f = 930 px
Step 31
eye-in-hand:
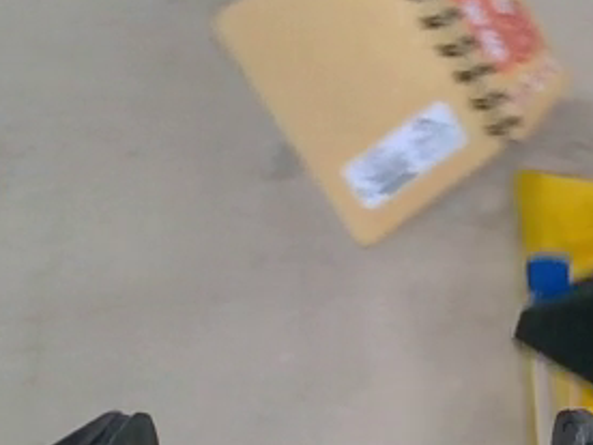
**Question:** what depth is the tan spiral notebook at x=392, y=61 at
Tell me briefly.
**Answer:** It's 36 cm away.

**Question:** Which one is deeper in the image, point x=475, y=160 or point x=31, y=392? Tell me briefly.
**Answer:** The more distant is point x=475, y=160.

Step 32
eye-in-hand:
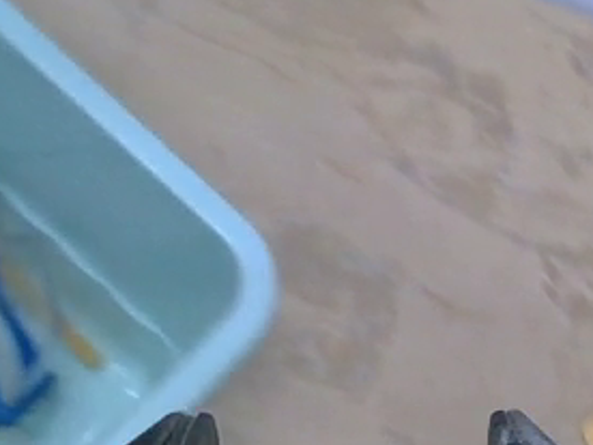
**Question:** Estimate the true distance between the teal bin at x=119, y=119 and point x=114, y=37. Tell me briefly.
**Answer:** Close to 20 cm.

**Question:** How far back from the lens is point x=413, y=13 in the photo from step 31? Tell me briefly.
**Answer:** 36 cm.

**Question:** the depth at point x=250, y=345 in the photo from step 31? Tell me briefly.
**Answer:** That's 33 cm.

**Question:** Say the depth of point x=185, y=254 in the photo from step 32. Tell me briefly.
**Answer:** Roughly 34 cm.

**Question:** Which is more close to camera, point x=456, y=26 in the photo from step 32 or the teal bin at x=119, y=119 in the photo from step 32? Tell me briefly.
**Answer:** The teal bin at x=119, y=119 in the photo from step 32 is closer.

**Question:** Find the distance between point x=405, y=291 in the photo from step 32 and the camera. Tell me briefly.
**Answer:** 48 cm or so.

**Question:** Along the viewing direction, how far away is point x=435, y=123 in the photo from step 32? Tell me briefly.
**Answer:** Maybe 54 cm.

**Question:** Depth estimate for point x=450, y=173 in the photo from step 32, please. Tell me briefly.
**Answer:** Around 53 cm.

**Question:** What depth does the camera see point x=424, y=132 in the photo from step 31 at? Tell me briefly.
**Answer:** 37 cm, roughly.

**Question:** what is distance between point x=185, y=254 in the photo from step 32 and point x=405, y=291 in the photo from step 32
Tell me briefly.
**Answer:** ~18 cm

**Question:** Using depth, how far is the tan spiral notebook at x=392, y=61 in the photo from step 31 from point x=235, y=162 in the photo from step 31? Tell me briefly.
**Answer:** Estimated: 7 cm.

